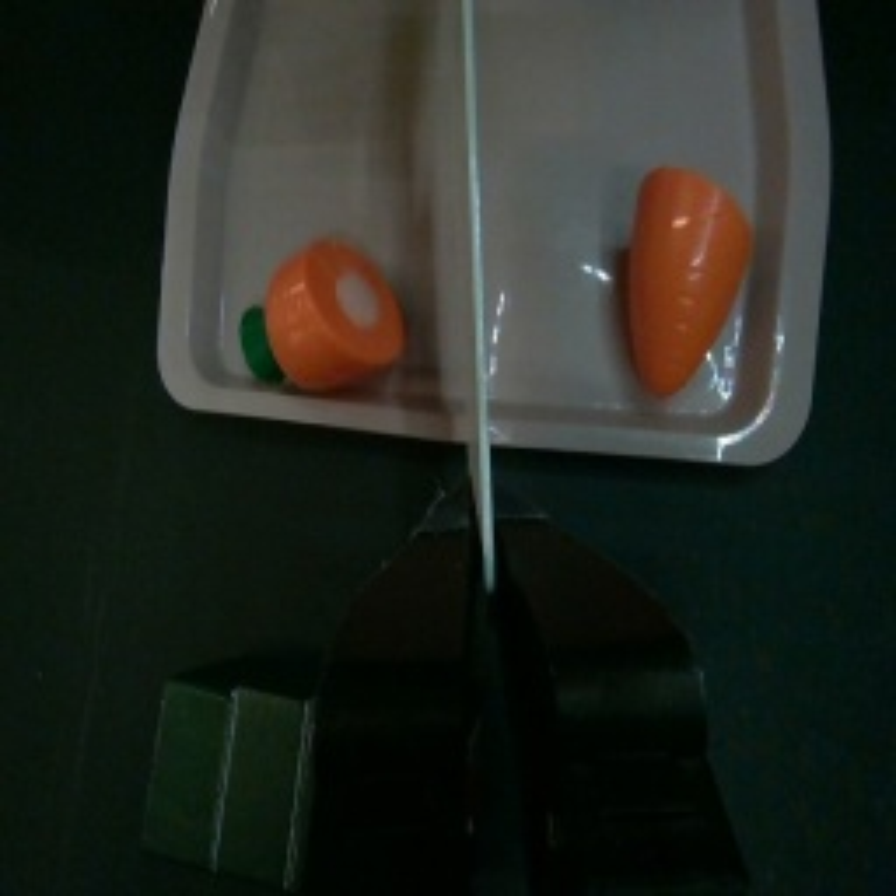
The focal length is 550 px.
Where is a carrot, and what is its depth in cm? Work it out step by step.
Position in the image: (687, 257)
Endpoints: (626, 276), (737, 293)
Size in the image = sqrt((737 - 626)^2 + (293 - 276)^2) = 112 px
True size: about 3.3 cm
Depth = focal length * true size / size in the image = 550 * 3.3 / 112 = 16.2 cm
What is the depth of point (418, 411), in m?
0.19
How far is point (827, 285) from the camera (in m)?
0.18
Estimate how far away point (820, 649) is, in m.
0.16
